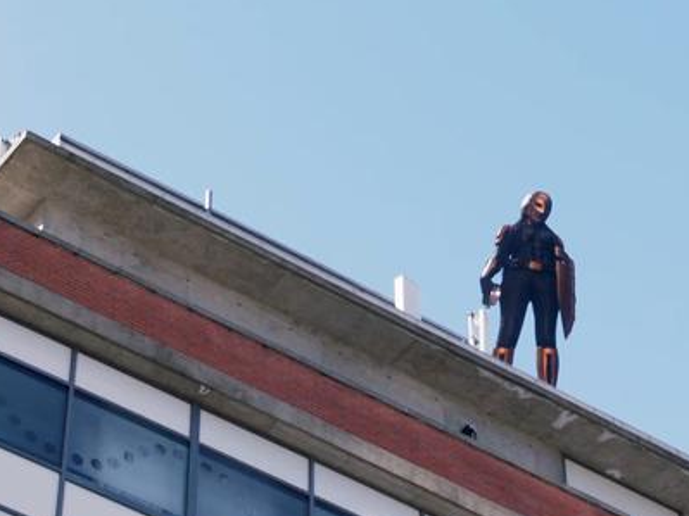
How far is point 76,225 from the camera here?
115 ft

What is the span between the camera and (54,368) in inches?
1167

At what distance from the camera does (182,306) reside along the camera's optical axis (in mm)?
32040

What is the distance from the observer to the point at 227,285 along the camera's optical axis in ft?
119

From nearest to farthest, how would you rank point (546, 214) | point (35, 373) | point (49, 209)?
1. point (35, 373)
2. point (49, 209)
3. point (546, 214)

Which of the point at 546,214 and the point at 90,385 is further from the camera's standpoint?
the point at 546,214

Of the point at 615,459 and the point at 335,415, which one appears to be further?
the point at 615,459

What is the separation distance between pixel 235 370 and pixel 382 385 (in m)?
5.61

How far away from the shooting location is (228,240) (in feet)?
118

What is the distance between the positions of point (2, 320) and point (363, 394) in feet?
19.0

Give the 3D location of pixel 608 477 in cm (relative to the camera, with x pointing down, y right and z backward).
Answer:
(341, 411, -3876)

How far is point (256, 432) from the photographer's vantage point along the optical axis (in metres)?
31.2

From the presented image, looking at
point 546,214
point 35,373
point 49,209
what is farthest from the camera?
point 546,214

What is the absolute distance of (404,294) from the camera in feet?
132

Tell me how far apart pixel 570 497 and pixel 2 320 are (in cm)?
918

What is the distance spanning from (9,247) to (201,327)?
2.87m

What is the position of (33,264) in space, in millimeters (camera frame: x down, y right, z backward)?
(85, -3837, -30716)

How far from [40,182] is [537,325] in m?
10.1

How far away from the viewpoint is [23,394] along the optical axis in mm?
29000

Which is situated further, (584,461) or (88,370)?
(584,461)

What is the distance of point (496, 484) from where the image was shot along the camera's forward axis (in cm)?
3384

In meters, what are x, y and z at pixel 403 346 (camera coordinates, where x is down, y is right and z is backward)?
(1.32, 0.88, -37.31)

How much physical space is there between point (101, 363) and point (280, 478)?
8.92 feet
